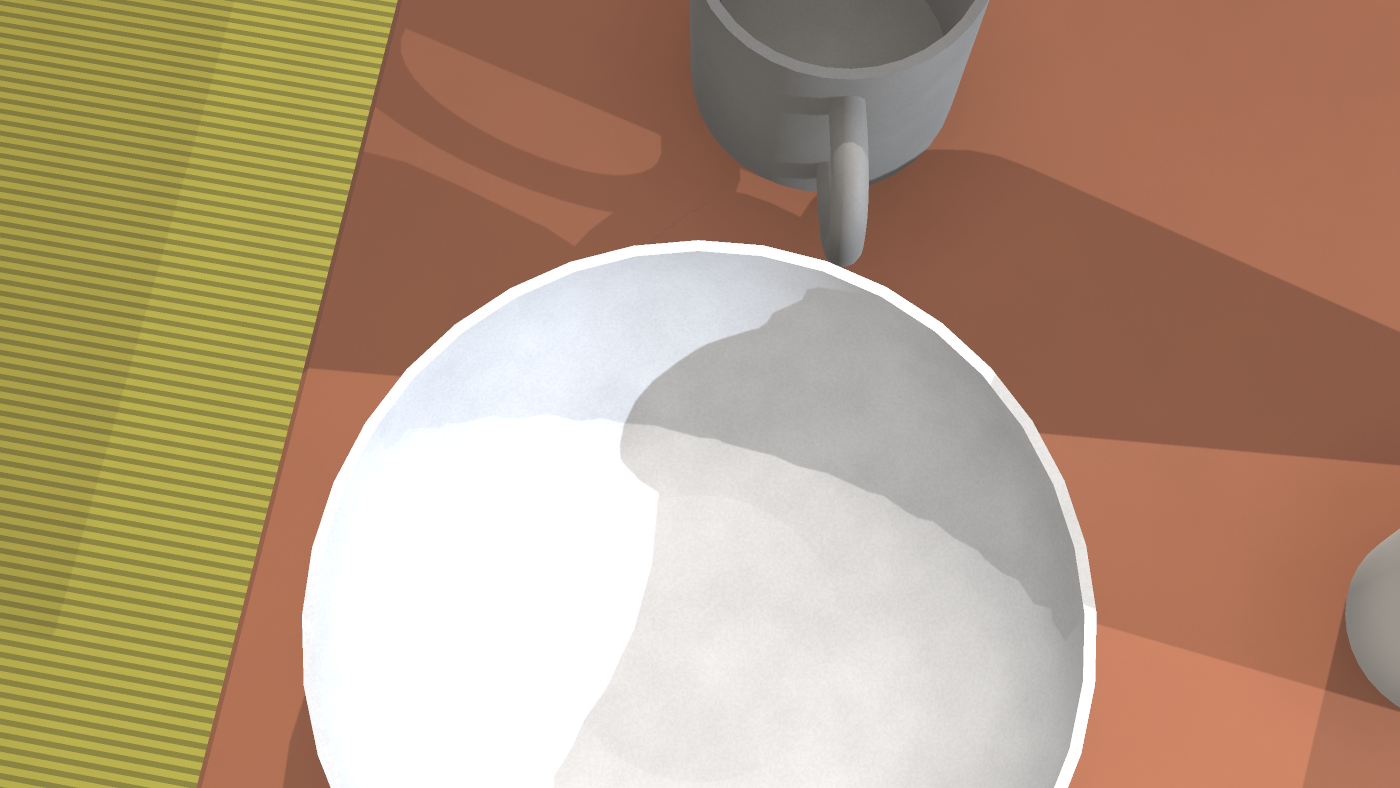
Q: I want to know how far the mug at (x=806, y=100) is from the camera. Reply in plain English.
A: Its depth is about 0.410 metres.
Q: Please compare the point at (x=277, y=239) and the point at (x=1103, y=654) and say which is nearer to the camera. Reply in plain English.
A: Pretty sure it's the point at (x=1103, y=654).
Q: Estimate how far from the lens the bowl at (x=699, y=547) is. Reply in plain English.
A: About 0.438 metres from the camera.
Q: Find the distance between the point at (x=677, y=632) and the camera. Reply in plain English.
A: Looks like 0.432 metres.
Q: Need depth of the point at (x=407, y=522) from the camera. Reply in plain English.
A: 0.417 metres from the camera.
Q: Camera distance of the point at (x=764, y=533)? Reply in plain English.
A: 0.439 metres.
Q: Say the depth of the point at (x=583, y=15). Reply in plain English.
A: That's 0.484 metres.
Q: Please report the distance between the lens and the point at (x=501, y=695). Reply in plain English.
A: 0.425 metres from the camera.
